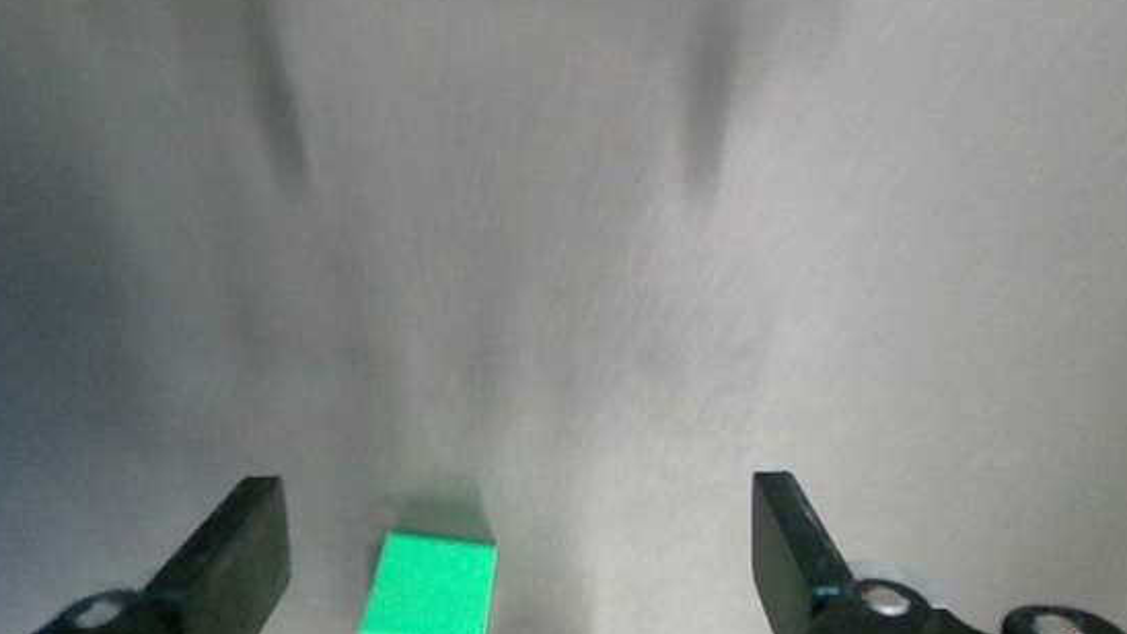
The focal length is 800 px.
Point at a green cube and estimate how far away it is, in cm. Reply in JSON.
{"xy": [430, 597], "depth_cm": 23.9}
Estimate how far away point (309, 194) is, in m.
0.198
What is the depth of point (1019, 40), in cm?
16.8
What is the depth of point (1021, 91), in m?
0.173
